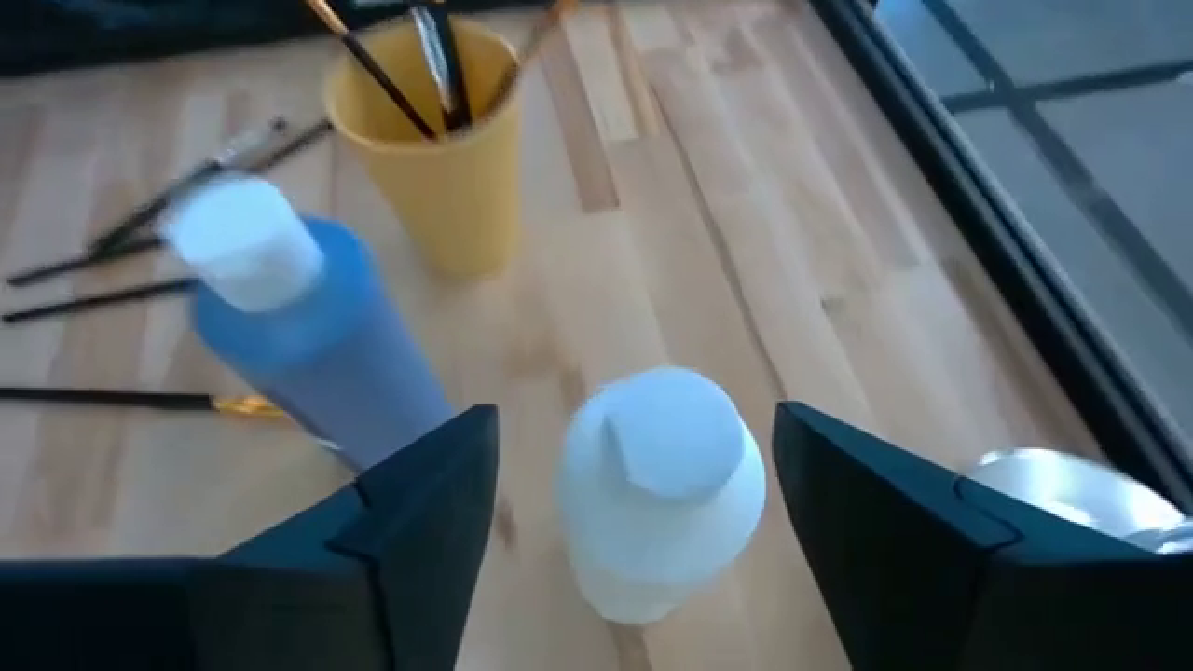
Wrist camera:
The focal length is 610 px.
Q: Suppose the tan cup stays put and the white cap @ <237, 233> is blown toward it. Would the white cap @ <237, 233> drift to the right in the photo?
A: yes
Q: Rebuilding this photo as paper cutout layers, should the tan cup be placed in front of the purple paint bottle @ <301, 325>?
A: no
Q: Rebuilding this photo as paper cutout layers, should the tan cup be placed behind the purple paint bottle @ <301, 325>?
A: yes
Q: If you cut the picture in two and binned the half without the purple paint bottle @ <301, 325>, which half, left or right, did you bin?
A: right
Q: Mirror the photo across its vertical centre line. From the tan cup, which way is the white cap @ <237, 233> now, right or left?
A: right
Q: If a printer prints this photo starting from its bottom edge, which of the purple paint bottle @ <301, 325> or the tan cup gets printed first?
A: the purple paint bottle
